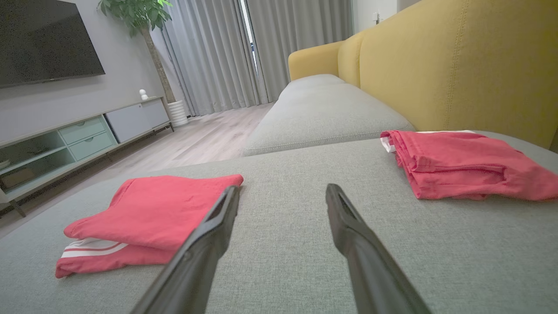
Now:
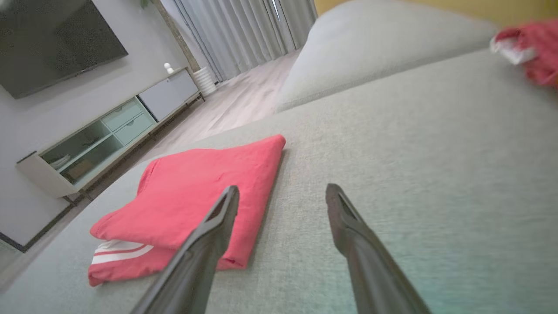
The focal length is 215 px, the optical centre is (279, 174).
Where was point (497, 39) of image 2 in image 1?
[381, 135]
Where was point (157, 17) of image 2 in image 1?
[143, 47]
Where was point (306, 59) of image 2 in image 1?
[273, 116]
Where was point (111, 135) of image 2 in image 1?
[65, 148]
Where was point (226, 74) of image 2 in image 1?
[199, 110]
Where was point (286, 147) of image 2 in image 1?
[243, 184]
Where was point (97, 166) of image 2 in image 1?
[39, 178]
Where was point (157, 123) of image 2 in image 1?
[118, 144]
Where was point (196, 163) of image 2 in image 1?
[170, 186]
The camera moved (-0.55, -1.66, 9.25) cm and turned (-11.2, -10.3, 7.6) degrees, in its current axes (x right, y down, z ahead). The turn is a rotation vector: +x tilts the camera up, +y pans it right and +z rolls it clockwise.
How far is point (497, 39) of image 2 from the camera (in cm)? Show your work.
In image 1: (381, 135)
Lens distortion: too large to triangulate
Depth ≈ 19.7 cm
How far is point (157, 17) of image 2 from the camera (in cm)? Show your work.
In image 1: (143, 47)
Lens distortion: small
With the camera's turn undone = (143, 47) rotated by (11.2, 10.3, -7.6) degrees = (160, 19)
Shift in x = 160 - 157 = 3 px, too small to triangulate
Depth ≈ 282.4 cm
